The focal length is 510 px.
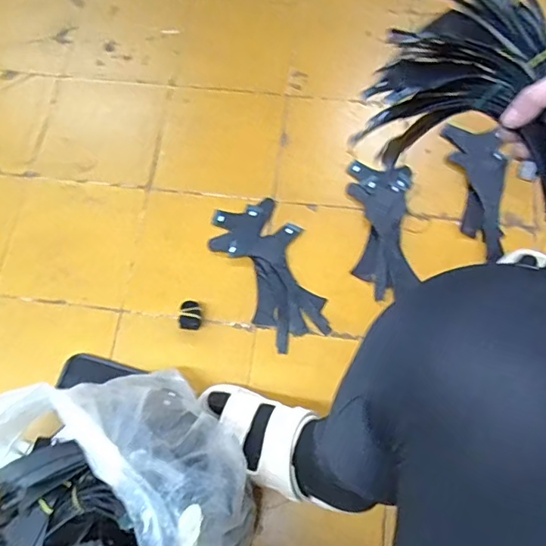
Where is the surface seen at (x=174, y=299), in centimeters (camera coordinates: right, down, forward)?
(-14.5, 3.9, 75.2)

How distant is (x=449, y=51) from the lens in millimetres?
396

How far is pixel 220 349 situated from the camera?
2.372 ft

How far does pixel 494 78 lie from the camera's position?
0.386 metres

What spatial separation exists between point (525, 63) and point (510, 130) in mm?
50

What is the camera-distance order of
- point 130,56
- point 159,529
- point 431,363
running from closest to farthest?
1. point 431,363
2. point 159,529
3. point 130,56

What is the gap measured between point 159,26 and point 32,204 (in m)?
0.382

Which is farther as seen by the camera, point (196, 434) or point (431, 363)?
point (196, 434)

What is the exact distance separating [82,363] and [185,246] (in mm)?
221

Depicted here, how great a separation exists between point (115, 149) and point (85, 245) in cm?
16.6

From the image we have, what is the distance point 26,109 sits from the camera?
0.853 m

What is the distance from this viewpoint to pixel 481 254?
758 millimetres

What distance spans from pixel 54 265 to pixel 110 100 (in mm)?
297

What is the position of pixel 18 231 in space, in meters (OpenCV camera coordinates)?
(-0.383, -0.062, 0.768)

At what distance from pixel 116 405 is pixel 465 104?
0.458m

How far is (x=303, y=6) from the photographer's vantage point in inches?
36.75

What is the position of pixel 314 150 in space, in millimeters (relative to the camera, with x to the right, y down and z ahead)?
(66, -196, 821)

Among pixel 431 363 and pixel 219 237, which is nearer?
pixel 431 363

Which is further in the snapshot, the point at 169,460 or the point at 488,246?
the point at 488,246

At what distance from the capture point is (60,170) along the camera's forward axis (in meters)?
0.822

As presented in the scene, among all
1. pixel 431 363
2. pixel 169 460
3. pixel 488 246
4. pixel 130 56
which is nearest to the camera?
pixel 431 363

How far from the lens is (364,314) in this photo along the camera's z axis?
0.733 m

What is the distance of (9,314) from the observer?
742 millimetres
